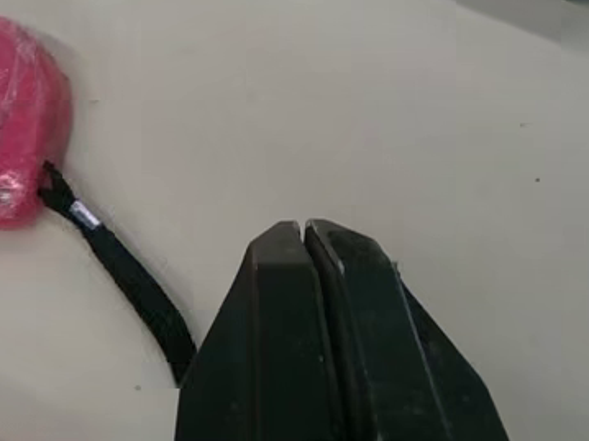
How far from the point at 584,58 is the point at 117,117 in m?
0.125

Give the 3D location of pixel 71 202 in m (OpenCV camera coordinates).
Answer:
(-0.058, -0.005, 0.163)

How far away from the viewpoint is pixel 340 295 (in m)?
0.073

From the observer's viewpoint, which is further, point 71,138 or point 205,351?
point 71,138

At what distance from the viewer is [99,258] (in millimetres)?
163

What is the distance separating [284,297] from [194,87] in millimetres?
114

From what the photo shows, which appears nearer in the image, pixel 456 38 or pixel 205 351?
pixel 205 351

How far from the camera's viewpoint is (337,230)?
0.090 metres

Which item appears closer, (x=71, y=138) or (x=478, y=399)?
(x=478, y=399)

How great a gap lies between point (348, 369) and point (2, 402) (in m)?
0.127

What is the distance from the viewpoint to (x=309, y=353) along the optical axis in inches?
2.61

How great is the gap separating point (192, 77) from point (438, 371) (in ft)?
0.416

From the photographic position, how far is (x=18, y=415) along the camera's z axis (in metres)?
0.160

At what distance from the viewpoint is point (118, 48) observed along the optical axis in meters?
0.177

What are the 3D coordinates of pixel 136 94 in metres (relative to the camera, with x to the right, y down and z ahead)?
(-0.044, -0.035, 0.175)

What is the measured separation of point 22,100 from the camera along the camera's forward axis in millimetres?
157

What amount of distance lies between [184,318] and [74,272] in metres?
0.032

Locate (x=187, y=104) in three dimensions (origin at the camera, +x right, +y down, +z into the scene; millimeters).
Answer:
(-29, -32, 174)

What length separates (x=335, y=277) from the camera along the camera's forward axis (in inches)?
2.99

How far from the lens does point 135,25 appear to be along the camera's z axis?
178 millimetres
